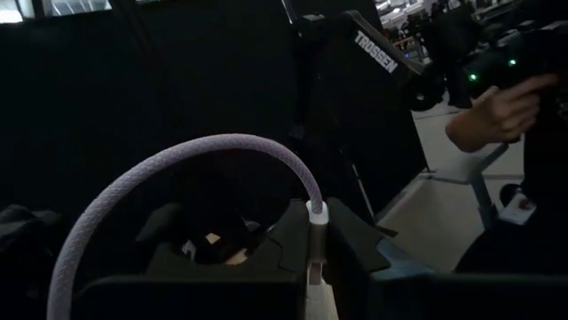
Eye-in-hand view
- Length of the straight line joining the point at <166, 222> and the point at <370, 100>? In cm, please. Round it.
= 209
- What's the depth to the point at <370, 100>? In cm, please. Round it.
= 209
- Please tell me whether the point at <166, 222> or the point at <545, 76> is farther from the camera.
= point at <545, 76>
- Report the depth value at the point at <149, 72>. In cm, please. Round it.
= 54
